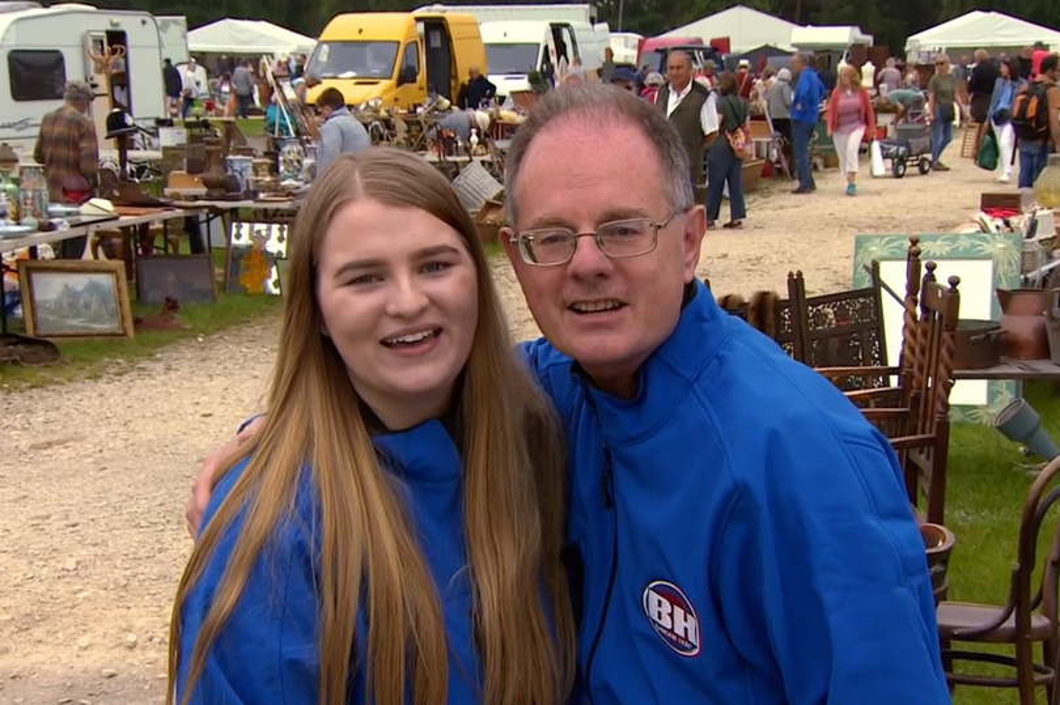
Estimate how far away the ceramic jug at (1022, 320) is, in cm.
489.1
